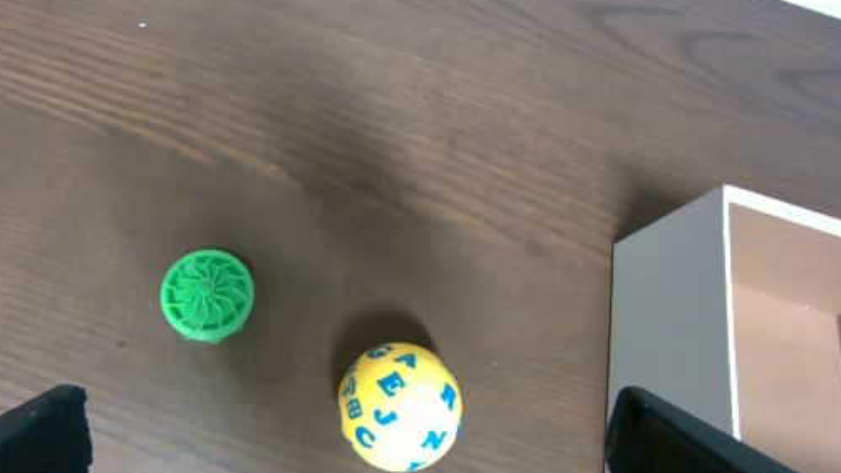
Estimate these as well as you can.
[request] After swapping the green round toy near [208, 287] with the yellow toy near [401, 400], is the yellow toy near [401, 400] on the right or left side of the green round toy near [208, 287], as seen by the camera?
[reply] Left
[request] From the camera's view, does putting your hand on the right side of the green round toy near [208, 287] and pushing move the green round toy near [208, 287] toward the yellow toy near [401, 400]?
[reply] No
